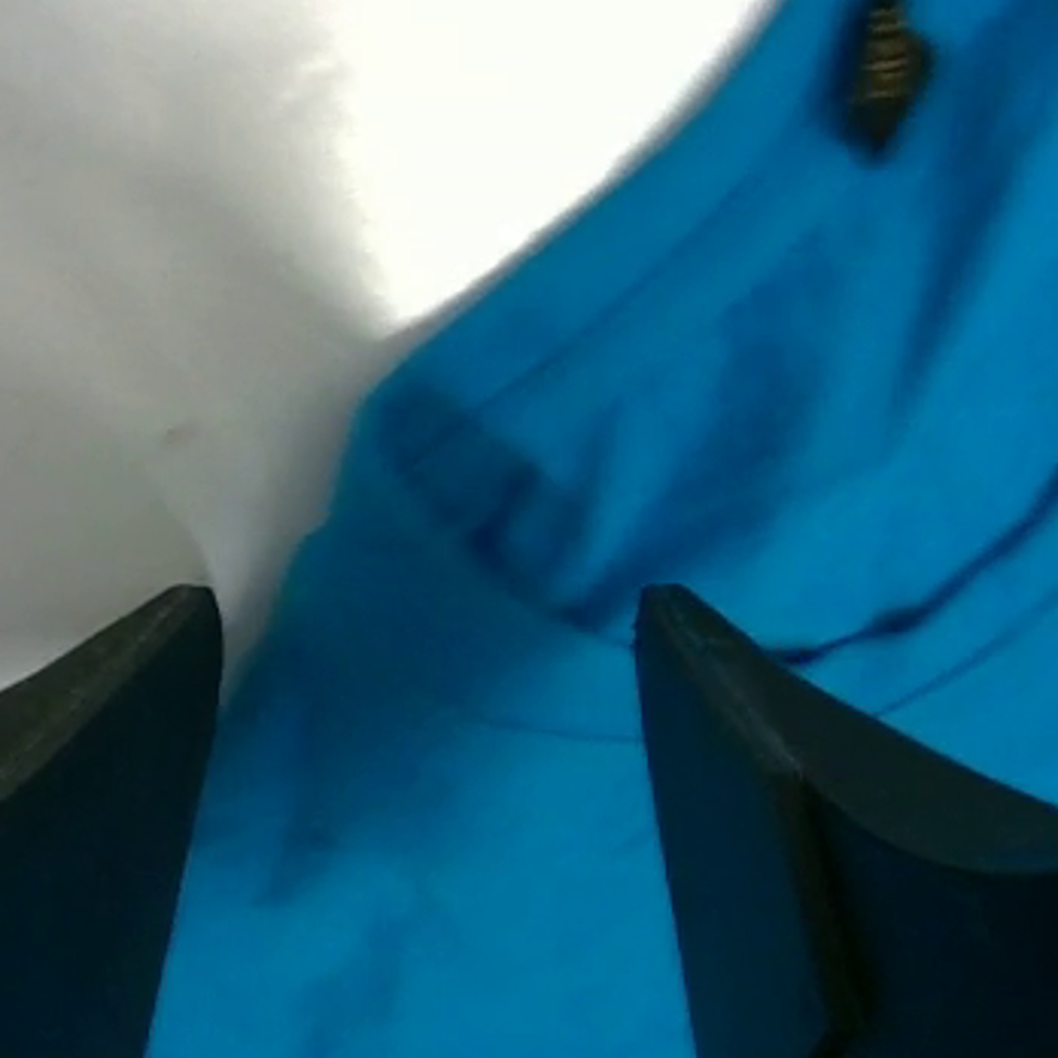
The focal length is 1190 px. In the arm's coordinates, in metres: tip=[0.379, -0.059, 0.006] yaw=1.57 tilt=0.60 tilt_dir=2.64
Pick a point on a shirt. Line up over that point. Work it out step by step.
Shirt: pixel (430, 615)
Where the gripper would land: (403, 581)
Error right in the picture ≈ 0.004 m
Error up in the picture ≈ -0.005 m
Picture right, in the arm's axes = (cos(yaw), sin(yaw)) = (cos(1.57), sin(1.57)) = (0.001, 1.000)
Picture up, in the arm's axes = (-sin(yaw), cos(yaw)) = (-1.000, 0.001)
Move = error right · picture right + error up · picture up = 0.004 · (0.001, 1.000) + (-0.005) · (-1.000, 0.001) = (0.005, 0.004) m
New position = tip + move = (0.379, -0.059) + (0.005, 0.004) = (0.384, -0.055) m
Length of the move = √(0.005² + 0.004²) = 0.006 m
Lined up before moving (within 0.02 m)? 0.006 < 0.02, so yes
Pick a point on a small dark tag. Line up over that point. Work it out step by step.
Small dark tag: pixel (886, 62)
Where the gripper would land: (403, 581)
Error right in the picture ≈ 0.064 m
Error up in the picture ≈ 0.064 m
Picture right, in the arm's axes = (cos(yaw), sin(yaw)) = (cos(1.57), sin(1.57)) = (0.001, 1.000)
Picture up, in the arm's axes = (-sin(yaw), cos(yaw)) = (-1.000, 0.001)
Move = error right · picture right + error up · picture up = 0.064 · (0.001, 1.000) + 0.064 · (-1.000, 0.001) = (-0.064, 0.064) m
New position = tip + move = (0.379, -0.059) + (-0.064, 0.064) = (0.315, 0.005) m
Length of the move = √((-0.064)² + 0.064²) = 0.091 m
Lined up before moving (within 0.02 m)? 0.091 ≥ 0.02, so no
